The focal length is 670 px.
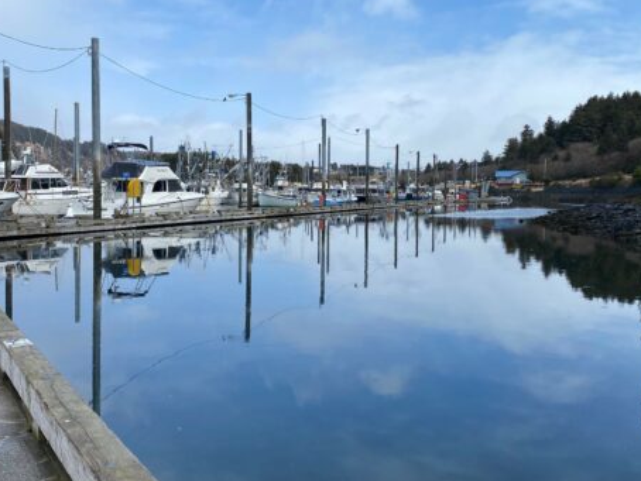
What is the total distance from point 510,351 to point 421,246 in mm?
19163

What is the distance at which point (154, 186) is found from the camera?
3981 cm

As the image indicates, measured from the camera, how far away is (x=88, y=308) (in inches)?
498

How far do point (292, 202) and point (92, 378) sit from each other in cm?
5608

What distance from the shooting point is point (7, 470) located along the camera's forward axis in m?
4.28

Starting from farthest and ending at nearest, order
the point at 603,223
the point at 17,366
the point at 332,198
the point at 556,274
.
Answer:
the point at 332,198, the point at 603,223, the point at 556,274, the point at 17,366

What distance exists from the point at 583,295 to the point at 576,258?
846 cm

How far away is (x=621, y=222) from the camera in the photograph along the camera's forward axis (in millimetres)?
37227

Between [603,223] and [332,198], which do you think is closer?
[603,223]

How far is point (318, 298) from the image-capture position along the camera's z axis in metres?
14.6

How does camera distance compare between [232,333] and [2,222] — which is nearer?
[232,333]

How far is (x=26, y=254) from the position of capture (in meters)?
20.5

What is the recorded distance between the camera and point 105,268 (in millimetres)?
18133

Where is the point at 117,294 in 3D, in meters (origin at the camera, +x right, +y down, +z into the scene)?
(-4.31, 1.14, 14.40)

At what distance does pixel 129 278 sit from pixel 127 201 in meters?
20.4

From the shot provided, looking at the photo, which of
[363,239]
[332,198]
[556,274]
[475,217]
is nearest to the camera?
[556,274]

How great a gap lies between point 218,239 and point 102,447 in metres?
25.0

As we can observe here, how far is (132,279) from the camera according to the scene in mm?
16471

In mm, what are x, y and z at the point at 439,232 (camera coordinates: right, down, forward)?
(6750, -486, 37673)

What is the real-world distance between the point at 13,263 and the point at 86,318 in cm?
801

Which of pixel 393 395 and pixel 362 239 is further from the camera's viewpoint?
pixel 362 239

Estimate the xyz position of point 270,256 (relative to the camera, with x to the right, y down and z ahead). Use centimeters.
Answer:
(-171, 52, 2300)

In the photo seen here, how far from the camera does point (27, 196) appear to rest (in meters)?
34.4
